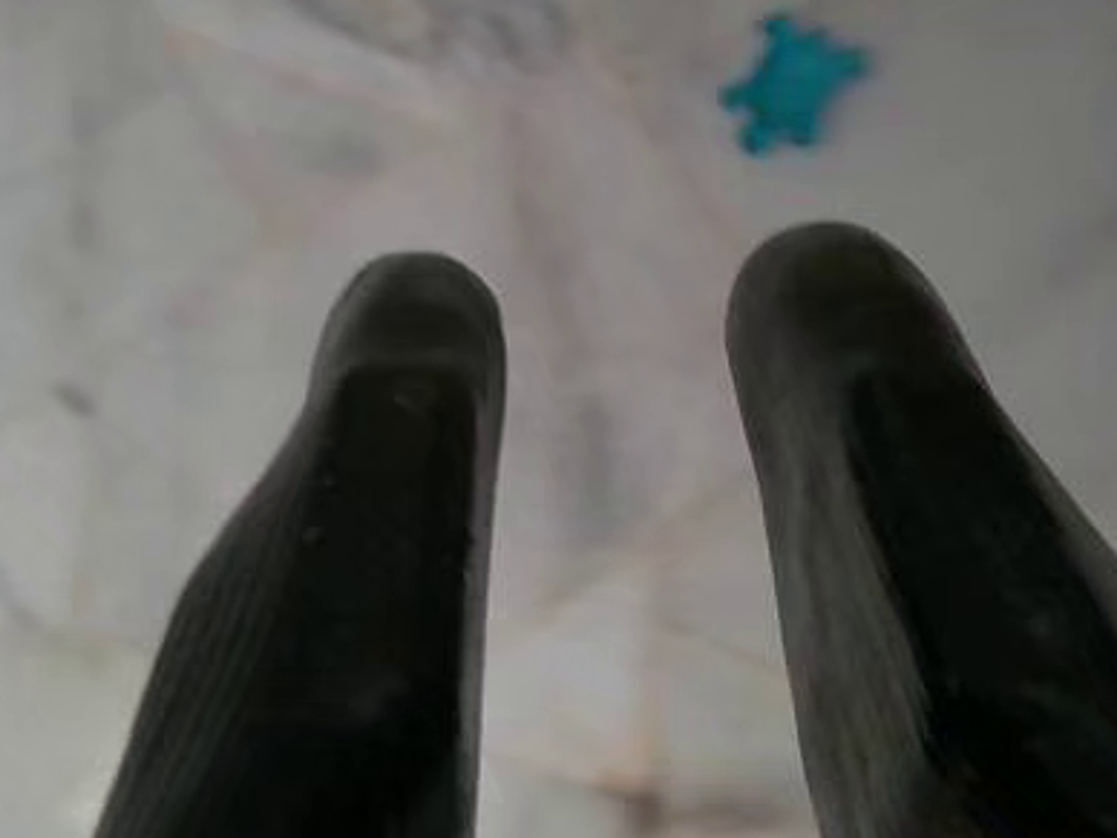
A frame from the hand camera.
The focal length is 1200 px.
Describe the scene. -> Two dark gripper fingers reach in from the bottom of the view over a pale, marbled surface with grey and pinkish streaks. A small teal-blue piece with an irregular, knobbly outline lies near the top right. The image is rather blurry.
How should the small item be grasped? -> Gently, by its opposite edges.
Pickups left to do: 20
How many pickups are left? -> There are 20 pickups left to do.
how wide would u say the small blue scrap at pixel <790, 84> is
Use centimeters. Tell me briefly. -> Just about 6.4 centimeters.
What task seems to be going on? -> Probably picking up a small item.
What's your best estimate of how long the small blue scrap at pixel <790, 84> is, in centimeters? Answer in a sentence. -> I'd put the small blue scrap at pixel <790, 84> at 10.0 centimeters.
